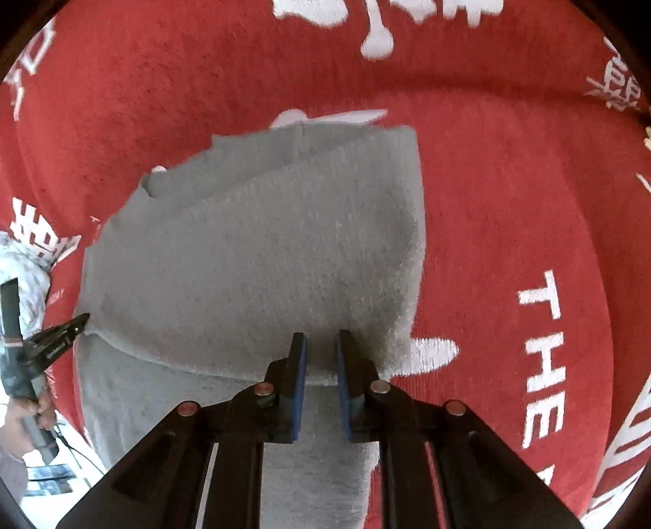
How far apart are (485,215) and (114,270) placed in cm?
35.5

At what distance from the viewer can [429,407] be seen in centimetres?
7.3

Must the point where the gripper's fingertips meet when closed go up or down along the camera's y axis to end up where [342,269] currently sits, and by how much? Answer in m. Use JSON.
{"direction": "up", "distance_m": 0.041}

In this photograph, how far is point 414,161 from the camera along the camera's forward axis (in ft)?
0.455

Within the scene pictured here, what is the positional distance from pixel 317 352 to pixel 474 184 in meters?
0.144

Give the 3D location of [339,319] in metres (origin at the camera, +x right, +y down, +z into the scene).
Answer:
(0.010, 0.021, 0.126)

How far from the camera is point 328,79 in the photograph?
0.566 feet

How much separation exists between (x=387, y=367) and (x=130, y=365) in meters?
0.218

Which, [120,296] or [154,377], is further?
[120,296]

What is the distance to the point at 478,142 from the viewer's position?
14.3 cm

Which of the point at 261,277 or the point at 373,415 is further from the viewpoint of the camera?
the point at 261,277

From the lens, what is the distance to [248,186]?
17.5 centimetres

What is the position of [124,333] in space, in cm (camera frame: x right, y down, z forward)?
(-18.2, 5.2, 17.6)

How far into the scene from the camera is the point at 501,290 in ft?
0.361

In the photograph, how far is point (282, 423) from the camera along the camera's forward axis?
0.220ft

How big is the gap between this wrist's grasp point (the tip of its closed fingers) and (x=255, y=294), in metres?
0.051

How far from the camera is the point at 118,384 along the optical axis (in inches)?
6.75

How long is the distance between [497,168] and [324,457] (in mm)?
213

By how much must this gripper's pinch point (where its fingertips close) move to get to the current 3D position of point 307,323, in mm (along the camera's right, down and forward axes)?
(-7, -12, 1)

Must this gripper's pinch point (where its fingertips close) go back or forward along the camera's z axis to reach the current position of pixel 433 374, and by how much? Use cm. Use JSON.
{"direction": "back", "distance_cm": 2.1}

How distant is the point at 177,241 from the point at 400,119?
0.702ft

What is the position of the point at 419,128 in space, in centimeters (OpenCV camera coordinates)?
(7.9, -11.7, 16.0)

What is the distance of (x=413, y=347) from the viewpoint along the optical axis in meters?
0.116

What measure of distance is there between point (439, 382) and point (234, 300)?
5.02 inches

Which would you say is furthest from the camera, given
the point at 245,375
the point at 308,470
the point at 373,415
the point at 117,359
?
the point at 117,359

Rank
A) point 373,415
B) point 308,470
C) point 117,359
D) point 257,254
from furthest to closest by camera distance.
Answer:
point 117,359 → point 257,254 → point 308,470 → point 373,415

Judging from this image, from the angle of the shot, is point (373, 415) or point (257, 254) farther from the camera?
point (257, 254)
